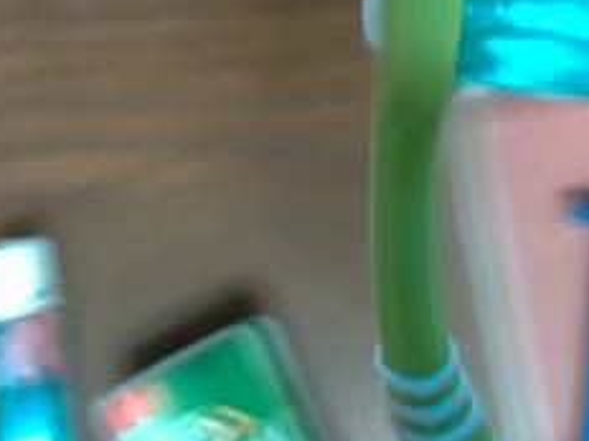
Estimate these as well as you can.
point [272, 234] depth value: 31 centimeters
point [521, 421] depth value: 31 centimeters
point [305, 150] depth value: 31 centimeters
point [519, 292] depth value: 31 centimeters
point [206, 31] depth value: 32 centimeters
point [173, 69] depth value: 32 centimeters
